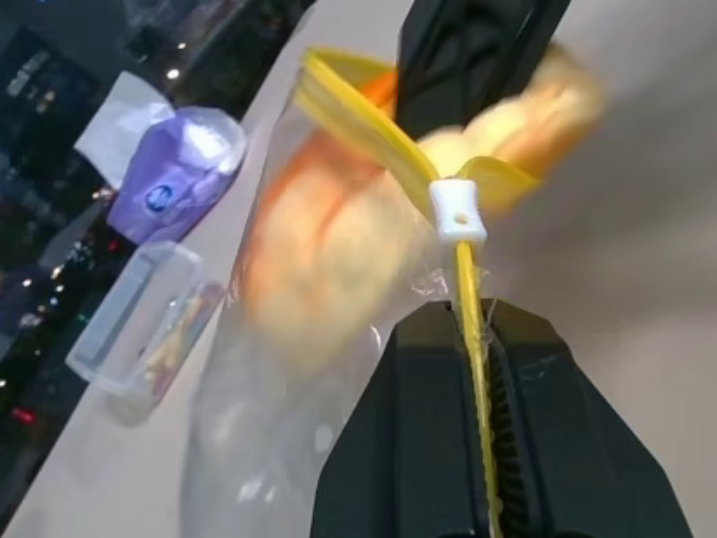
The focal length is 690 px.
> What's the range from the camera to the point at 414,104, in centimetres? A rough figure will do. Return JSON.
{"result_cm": 14}
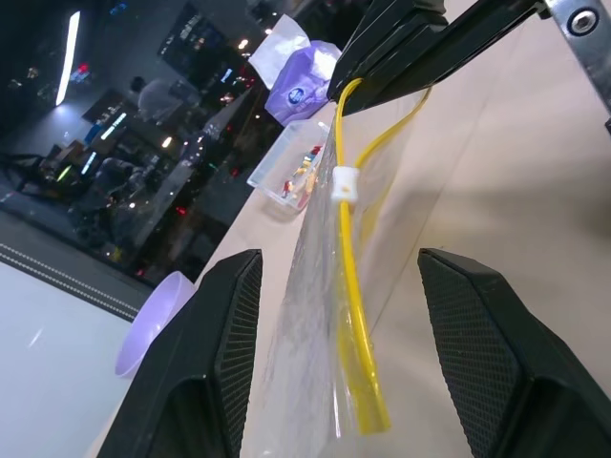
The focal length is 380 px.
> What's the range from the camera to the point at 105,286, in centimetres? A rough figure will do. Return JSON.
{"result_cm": 69}
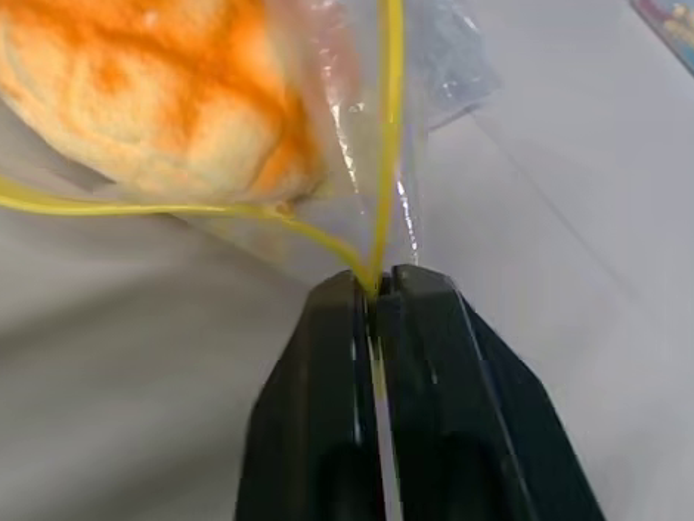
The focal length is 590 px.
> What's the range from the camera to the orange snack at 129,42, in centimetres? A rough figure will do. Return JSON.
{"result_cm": 11}
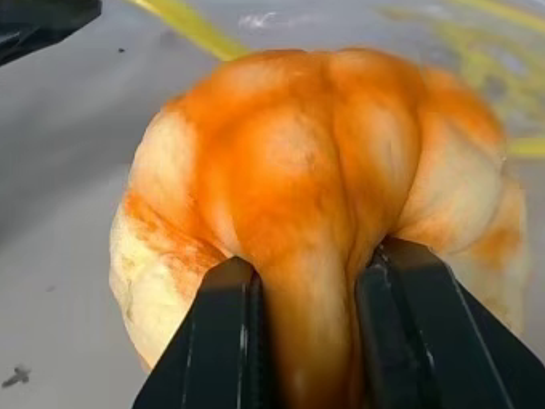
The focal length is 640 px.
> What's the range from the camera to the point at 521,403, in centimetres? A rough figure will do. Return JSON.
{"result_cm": 6}
